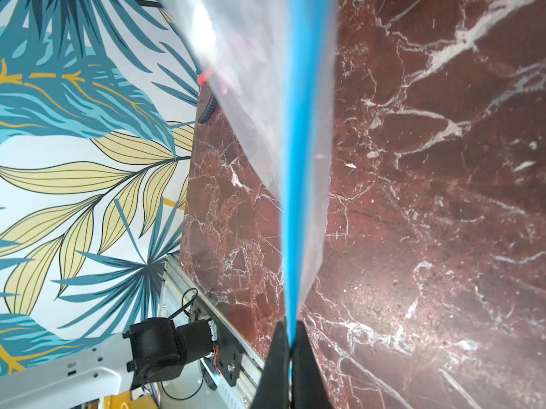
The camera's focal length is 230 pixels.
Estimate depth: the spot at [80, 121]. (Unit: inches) 21.0 inches
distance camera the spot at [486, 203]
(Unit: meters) 0.174 meters
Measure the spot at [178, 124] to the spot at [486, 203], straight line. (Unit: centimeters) 68.8 centimeters
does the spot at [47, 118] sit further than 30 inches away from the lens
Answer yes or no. No
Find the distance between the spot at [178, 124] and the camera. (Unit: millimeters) 665 millimeters
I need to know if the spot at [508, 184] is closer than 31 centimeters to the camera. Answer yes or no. Yes
